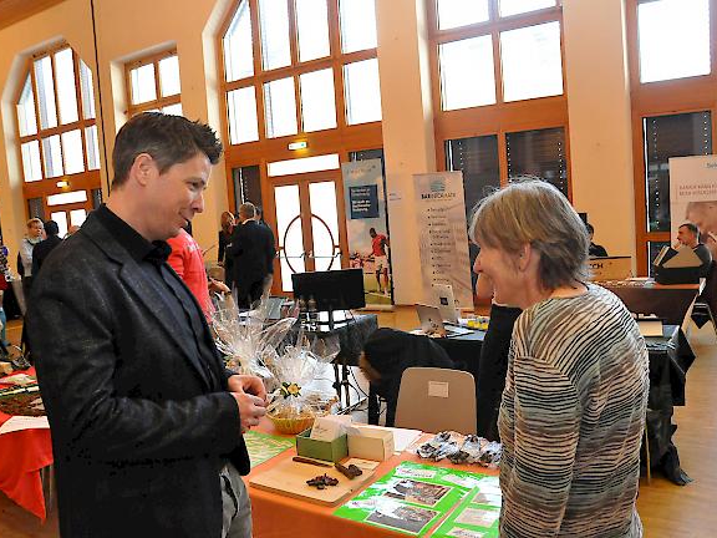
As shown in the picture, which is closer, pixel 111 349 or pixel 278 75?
pixel 111 349

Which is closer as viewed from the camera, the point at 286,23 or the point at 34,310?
the point at 34,310

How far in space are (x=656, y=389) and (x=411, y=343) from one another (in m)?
1.32

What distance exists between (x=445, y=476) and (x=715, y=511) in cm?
181

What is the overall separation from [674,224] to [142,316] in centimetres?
725

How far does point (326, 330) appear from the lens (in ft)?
15.7

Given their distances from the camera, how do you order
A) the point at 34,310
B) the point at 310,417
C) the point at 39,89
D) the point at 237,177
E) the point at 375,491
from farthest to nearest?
the point at 39,89, the point at 237,177, the point at 310,417, the point at 375,491, the point at 34,310

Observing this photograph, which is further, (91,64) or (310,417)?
(91,64)

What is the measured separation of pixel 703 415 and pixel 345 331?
2.47 metres

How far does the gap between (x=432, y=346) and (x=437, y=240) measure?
190 inches

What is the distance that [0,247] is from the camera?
1040 cm

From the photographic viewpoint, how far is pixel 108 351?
3.85 ft

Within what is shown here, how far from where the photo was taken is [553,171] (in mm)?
8265

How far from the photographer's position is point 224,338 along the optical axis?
279 cm

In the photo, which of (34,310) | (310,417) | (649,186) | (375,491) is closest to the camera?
(34,310)

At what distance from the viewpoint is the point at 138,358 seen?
1.22m

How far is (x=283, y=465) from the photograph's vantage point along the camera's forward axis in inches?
82.7

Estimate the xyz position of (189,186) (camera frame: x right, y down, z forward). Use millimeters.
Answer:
(-341, -167, 1330)

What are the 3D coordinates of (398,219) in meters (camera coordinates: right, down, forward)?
(0.57, -0.70, 9.27)

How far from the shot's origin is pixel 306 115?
1032 centimetres

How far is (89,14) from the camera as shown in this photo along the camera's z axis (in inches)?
478

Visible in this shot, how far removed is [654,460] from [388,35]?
705cm

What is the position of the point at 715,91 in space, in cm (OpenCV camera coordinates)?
(397, -197, 724)
